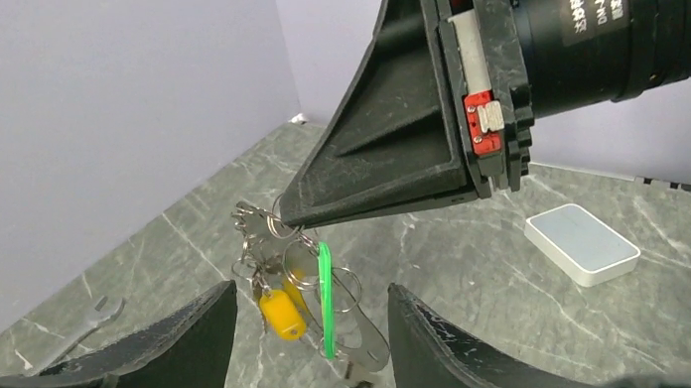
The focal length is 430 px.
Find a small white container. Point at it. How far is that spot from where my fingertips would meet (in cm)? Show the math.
Where the fingertips would meet: pixel (310, 291), depth: about 14.9 cm
Small white container: pixel (591, 252), depth: about 45.6 cm
Forward = object depth - fingertip depth = 45.6 - 14.9 = 30.7 cm
Right of the fingertips: about 28.8 cm
Down from the fingertips: about -0.5 cm
Straight-line distance = sqrt(forward^2 + right^2 + down^2) = sqrt(30.7^2 + 28.8^2 + (-0.5)^2) = 42.1 cm
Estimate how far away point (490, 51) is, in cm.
13.1
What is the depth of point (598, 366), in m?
0.38
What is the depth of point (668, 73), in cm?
14.1
